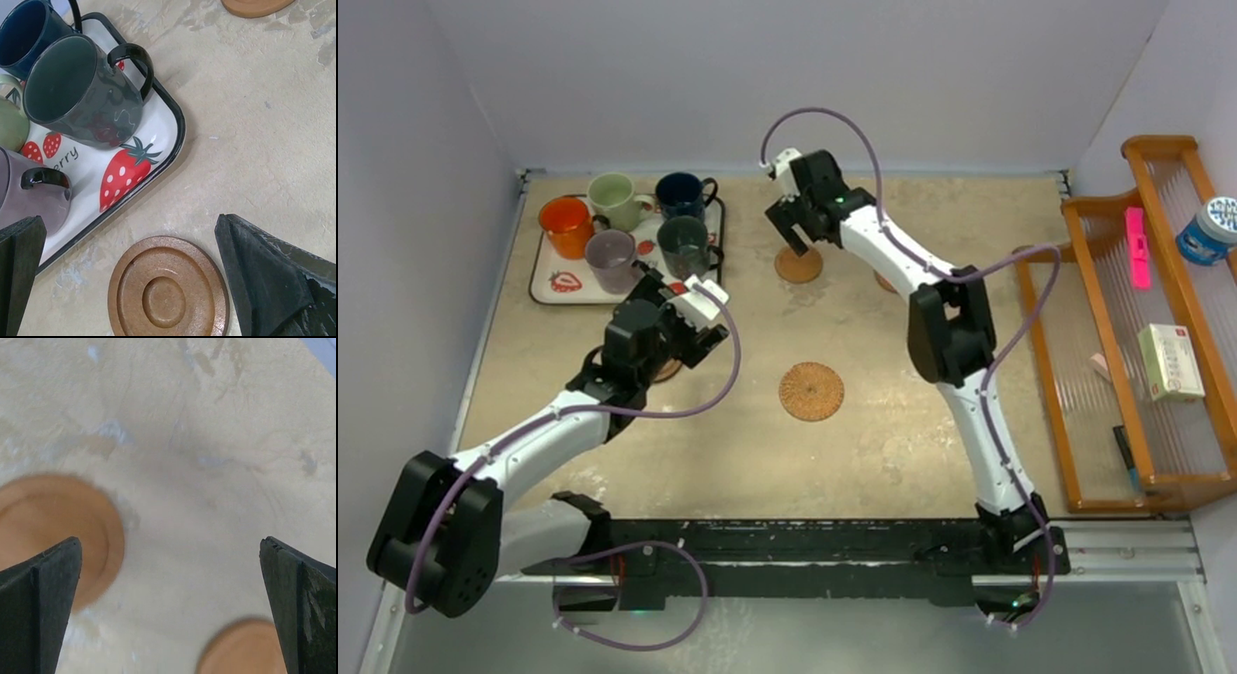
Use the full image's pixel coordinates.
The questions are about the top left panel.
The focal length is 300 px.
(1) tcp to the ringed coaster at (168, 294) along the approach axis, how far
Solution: 13 mm
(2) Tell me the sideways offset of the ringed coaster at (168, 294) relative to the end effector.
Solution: 26 mm to the right
